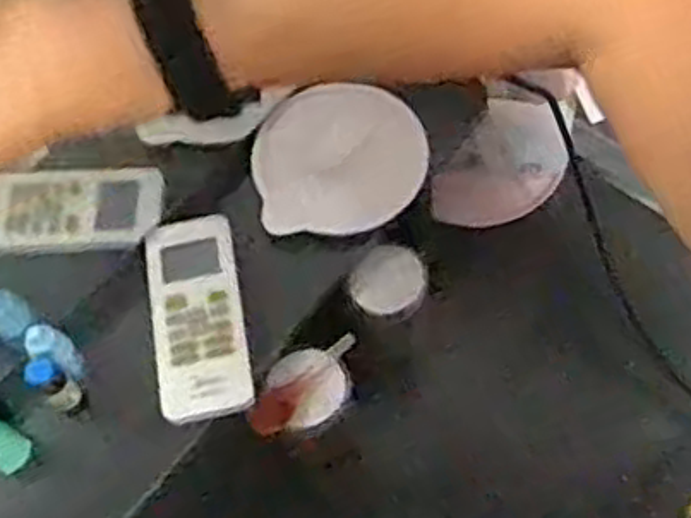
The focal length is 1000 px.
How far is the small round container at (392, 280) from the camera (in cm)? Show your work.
Endpoints: (347, 280), (428, 280)
Real span ≈ 5.5 cm
Span in the image = 428 - 347 = 81 px
Depth = focal length * real span / span in the image = 1000 * 5.5 / 81 = 67.9 cm
